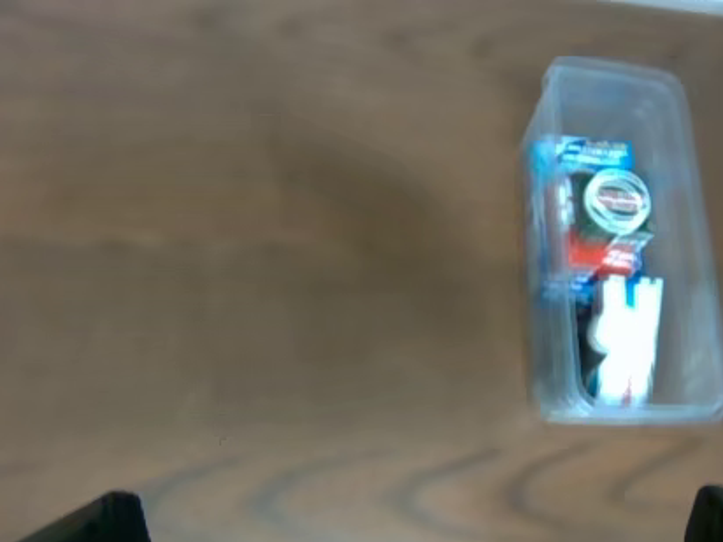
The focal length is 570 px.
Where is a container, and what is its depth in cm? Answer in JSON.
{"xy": [613, 107], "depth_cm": 54.8}
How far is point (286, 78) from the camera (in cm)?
57.5
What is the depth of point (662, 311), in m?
0.516
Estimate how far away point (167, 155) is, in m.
0.527
